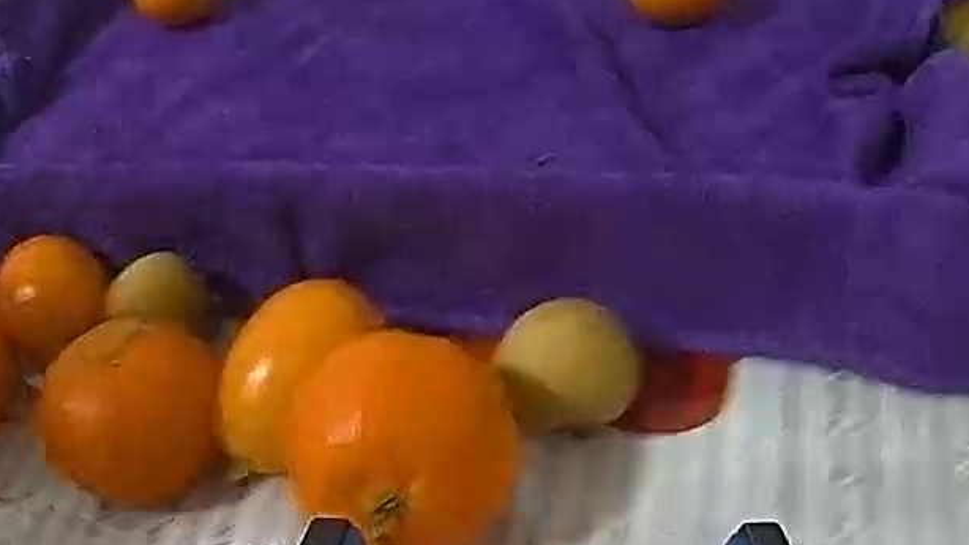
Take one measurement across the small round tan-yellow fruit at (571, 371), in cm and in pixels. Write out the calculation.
Physical span ≈ 2.7 cm
Edges: (544, 302), (595, 429)
Span in pixels = sqrt((595 - 544)^2 + (429 - 302)^2) = 137 px
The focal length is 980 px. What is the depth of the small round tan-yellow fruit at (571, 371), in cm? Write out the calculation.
Depth = focal length * physical span / span in pixels = 980 * 2.7 / 137 = 19.3 cm
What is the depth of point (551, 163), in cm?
25.5
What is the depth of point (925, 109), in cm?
21.6
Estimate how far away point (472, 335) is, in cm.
22.0
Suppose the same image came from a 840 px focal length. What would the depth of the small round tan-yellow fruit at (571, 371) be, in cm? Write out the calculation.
Depth = focal length * physical span / span in pixels = 840 * 2.7 / 137 = 16.6 cm
